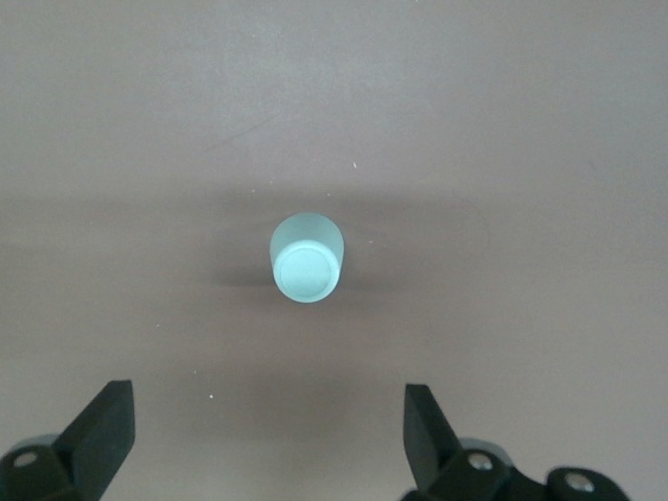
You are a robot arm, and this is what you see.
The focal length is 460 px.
Operator: The light blue cup seen at (307,242) is the target. How far do I shift sideways and vertically to align in mm?
Robot: right by 16, then up by 20
Operator: Moving forward 100 millimetres along where it's aimed, does the hand stay short of the light blue cup seen at (307,242)? (Y/N)
Robot: Y
